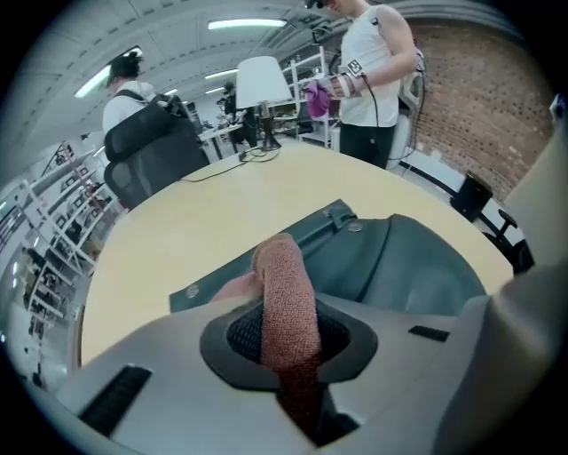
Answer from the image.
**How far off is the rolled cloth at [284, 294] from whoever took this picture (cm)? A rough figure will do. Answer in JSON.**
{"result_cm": 8}

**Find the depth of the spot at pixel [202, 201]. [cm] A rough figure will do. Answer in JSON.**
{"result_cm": 33}

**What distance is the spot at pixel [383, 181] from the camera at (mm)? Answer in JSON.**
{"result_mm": 276}

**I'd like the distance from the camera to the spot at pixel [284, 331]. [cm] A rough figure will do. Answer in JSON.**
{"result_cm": 6}

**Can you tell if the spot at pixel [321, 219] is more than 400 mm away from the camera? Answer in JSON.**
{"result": false}

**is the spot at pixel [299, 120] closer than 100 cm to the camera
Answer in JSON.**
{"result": false}

